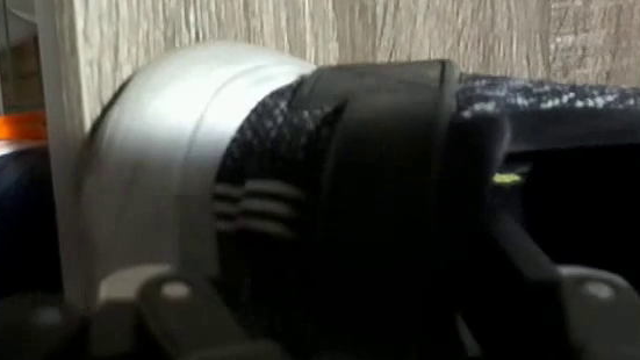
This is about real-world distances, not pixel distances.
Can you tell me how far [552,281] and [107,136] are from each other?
112mm

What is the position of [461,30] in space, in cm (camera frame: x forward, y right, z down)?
(30.8, 4.8, -5.2)

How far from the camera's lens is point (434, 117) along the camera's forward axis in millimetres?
148

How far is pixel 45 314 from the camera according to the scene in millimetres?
112

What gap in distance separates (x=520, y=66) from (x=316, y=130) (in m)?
0.196

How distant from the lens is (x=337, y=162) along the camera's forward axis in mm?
152

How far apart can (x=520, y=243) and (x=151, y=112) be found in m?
0.091

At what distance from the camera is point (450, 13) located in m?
0.302

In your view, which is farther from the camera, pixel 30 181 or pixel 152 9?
pixel 30 181

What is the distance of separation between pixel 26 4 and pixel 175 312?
72.9 centimetres

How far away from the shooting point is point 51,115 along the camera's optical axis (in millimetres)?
221

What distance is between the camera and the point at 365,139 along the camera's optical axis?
151 millimetres

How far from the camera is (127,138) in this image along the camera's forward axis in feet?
0.652

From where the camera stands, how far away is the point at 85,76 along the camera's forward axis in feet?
0.674

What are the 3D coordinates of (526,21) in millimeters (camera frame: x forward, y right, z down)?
(334, 76, -60)

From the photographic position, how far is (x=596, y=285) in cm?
13.6

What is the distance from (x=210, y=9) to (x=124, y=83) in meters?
0.033

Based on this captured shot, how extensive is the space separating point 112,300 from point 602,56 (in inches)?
11.72

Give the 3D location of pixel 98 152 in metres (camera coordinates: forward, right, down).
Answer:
(0.205, -0.055, -0.007)
